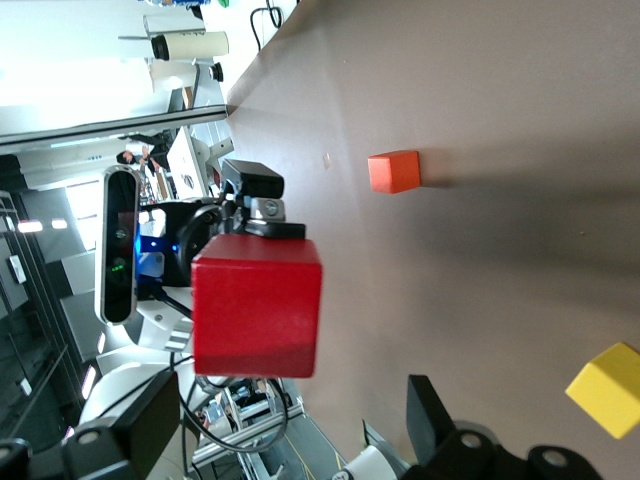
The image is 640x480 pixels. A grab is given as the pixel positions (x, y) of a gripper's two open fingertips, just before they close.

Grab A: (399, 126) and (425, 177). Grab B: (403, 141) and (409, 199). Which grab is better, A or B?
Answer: B

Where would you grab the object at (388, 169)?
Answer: [[389, 143], [408, 197]]

